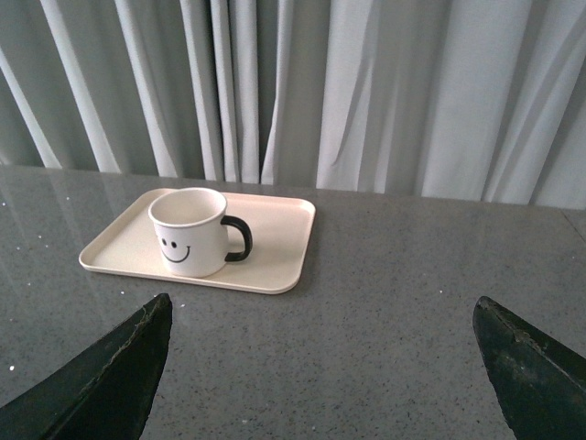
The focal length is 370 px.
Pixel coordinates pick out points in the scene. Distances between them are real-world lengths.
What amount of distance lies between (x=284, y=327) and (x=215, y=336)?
0.075m

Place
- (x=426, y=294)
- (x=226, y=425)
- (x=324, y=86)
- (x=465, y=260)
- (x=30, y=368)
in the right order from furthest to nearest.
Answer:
(x=324, y=86) → (x=465, y=260) → (x=426, y=294) → (x=30, y=368) → (x=226, y=425)

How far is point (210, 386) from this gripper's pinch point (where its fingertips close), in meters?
0.287

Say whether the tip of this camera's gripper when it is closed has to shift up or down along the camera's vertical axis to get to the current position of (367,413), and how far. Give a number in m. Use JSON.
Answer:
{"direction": "down", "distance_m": 0.144}

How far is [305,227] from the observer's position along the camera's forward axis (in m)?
0.572

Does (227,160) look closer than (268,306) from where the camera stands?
No

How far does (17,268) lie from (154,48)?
0.399m

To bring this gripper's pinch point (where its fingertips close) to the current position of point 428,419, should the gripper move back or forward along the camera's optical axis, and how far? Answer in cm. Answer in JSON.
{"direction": "forward", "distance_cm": 21.4}

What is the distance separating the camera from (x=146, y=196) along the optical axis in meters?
0.648

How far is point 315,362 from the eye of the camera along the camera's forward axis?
364 millimetres

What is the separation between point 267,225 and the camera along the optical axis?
57.8cm

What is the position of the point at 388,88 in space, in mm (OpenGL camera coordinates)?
(145, 207, -553)

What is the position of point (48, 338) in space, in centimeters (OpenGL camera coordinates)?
(-26.4, -12.4, -39.0)

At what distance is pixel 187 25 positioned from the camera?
556 mm

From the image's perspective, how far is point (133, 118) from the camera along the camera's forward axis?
0.711 metres

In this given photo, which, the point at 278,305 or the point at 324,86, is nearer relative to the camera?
the point at 278,305

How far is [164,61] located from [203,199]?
0.297 metres

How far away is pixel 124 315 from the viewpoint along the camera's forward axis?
419mm

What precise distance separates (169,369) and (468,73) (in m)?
0.540

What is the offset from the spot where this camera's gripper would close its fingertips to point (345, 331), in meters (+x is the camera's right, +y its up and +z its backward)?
(0.049, -0.094, -0.297)

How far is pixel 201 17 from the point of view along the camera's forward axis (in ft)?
1.821

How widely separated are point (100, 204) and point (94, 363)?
0.650m

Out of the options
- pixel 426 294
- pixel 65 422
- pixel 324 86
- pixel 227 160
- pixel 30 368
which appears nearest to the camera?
pixel 65 422

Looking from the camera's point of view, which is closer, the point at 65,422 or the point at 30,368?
the point at 65,422

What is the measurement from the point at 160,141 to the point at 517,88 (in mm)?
602

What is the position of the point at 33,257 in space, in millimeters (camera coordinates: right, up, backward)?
(-368, -46, -512)

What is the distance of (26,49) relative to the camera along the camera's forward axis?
0.654 metres
